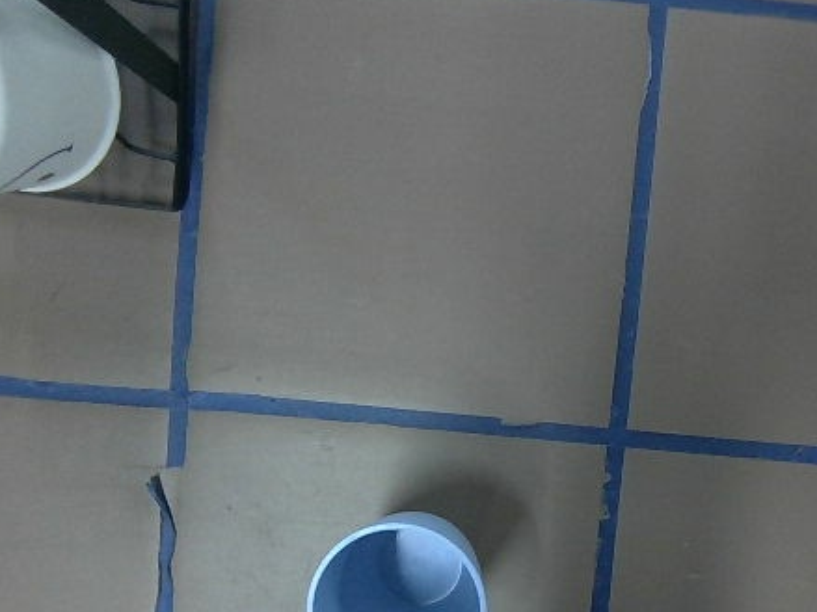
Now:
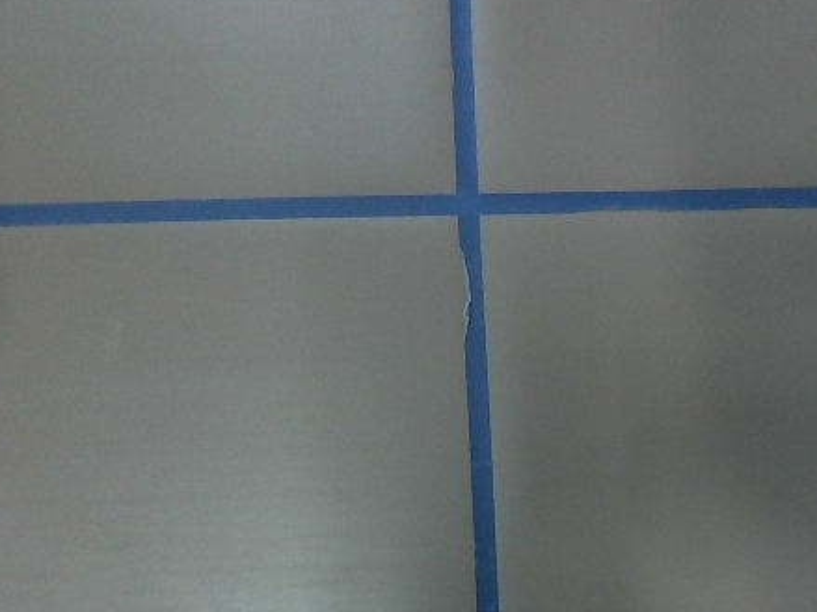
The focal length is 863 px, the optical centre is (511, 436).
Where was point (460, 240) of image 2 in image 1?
[648, 26]
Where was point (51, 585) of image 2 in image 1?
[286, 266]
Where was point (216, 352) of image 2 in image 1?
[437, 94]
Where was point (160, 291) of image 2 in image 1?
[398, 36]
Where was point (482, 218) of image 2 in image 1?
[669, 9]
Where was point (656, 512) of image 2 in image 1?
[775, 276]
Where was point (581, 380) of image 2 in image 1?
[731, 157]
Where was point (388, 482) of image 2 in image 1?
[561, 221]
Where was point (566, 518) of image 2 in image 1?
[701, 270]
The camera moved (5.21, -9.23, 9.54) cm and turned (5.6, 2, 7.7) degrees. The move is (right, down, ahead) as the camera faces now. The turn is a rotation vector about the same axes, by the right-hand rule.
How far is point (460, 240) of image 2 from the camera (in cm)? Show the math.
Same point in image 1: (648, 26)
Lens distortion: small
Corrected for the turn = (648, 26) rotated by (-5.6, -2, -7.7) degrees = (564, 114)
Disparity in y = 114 - 240 = -126 px
Pixels from centre = 114 - 436 = -322 px
Depth = (focal length * move down - pixels from centre * move ahead) / disparity = (863 * (-9.23) - (-322) * 9.54) / (-126) = (-7965.49 - (-3071.88)) / (-126) = -4893.61 / (-126) = 38.8 cm
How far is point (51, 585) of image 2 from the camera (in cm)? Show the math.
Same point in image 1: (286, 266)
Lens distortion: small
Corrected for the turn = (286, 266) rotated by (-5.6, -2, -7.7) degrees = (242, 384)
Disparity in y = 384 - 585 = -201 px
Pixels from centre = 384 - 436 = -52 px
Depth = (focal length * move down - pixels from centre * move ahead) / disparity = (863 * (-9.23) - (-52) * 9.54) / (-201) = (-7965.49 - (-496.08)) / (-201) = -7469.41 / (-201) = 37.2 cm
